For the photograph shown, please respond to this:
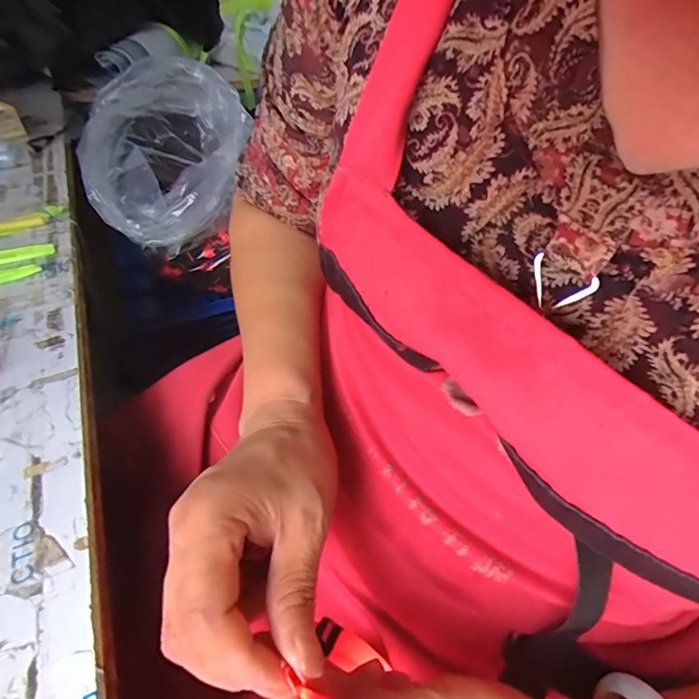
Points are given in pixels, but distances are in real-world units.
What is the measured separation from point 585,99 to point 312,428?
184 mm

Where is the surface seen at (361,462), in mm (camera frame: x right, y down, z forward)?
(7, 64, 258)

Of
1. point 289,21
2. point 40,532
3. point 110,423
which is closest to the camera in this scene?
point 289,21

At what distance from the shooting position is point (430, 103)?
0.606ft

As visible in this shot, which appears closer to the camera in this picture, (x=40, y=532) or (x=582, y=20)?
(x=582, y=20)

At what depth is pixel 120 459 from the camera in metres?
0.420

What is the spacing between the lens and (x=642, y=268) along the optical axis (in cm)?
16.4

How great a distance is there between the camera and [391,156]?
187 mm

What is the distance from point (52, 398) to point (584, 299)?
0.410 meters

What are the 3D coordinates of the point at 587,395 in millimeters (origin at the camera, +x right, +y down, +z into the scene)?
(79, 15, 151)

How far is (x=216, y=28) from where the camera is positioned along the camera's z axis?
4.181 feet

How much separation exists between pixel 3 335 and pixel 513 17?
0.491m

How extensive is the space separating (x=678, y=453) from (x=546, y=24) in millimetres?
149

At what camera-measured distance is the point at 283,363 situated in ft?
0.885

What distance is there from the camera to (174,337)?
0.732 m

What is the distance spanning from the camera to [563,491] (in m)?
0.167

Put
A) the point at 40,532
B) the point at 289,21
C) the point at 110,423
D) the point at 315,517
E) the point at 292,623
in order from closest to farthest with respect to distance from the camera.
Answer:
the point at 292,623
the point at 315,517
the point at 289,21
the point at 40,532
the point at 110,423

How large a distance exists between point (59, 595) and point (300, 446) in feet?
0.643

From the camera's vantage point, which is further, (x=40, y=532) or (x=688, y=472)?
(x=40, y=532)

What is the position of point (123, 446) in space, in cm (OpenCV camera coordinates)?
(-21.1, 9.0, 42.8)

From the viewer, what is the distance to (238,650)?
0.549ft

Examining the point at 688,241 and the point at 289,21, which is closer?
the point at 688,241

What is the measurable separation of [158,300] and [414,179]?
0.625 metres
